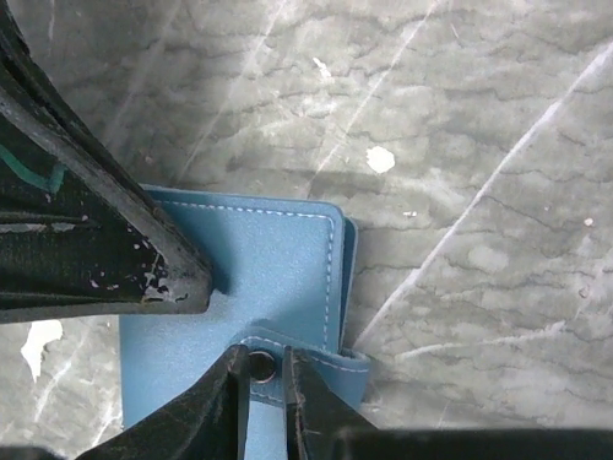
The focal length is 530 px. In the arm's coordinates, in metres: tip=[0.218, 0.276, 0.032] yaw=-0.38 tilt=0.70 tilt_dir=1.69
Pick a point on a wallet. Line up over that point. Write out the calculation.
Wallet: at (278, 244)
Where the gripper would land: (273, 352)
Offset right in the picture ~ 0.001 m
Offset up in the picture ~ 0.030 m
Picture right, in the arm's axes = (cos(yaw), sin(yaw)) = (cos(-0.38), sin(-0.38)) = (0.929, -0.371)
Picture up, in the arm's axes = (-sin(yaw), cos(yaw)) = (0.371, 0.929)
Move = offset right * picture right + offset up * picture up = 0.001 * (0.929, -0.371) + 0.030 * (0.371, 0.929) = (0.012, 0.027) m
New position = tip + move = (0.218, 0.276) + (0.012, 0.027) = (0.230, 0.303) m
Distance to move = sqrt(0.012**2 + 0.027**2) = 0.030 m
Lined up to begin with (within 0.02 m)? 0.030 >= 0.02, so no
